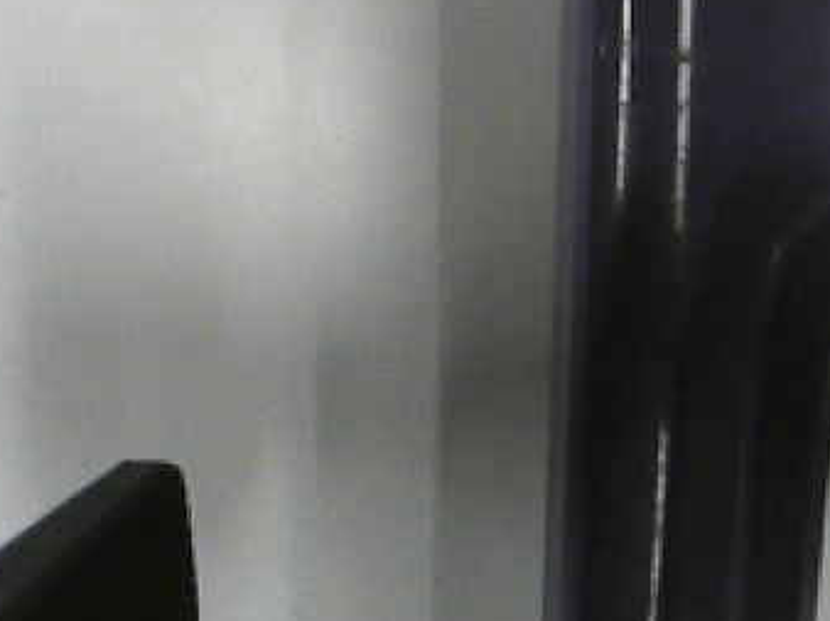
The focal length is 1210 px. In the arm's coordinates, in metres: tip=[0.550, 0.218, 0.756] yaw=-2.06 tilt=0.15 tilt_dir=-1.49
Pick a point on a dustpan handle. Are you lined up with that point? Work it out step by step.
Dustpan handle: pixel (666, 506)
Spot straight below the gripper: (547, 394)
Gap right in the picture: about 0.016 m
Gap up in the picture: about -0.015 m
Picture right, in the arm's axes = (cos(yaw), sin(yaw)) = (cos(-2.06), sin(-2.06)) = (-0.470, -0.883)
Picture up, in the arm's axes = (-sin(yaw), cos(yaw)) = (0.883, -0.470)
Move = gap right * picture right + gap up * picture up = 0.016 * (-0.470, -0.883) + (-0.015) * (0.883, -0.470) = (-0.021, -0.007) m
New position = tip + move = (0.550, 0.218) + (-0.021, -0.007) = (0.529, 0.211) m
Length of the move = sqrt((-0.021)^2 + (-0.007)^2) = 0.022 m
Lined up (within 0.02 m)? 0.022 >= 0.02, so no
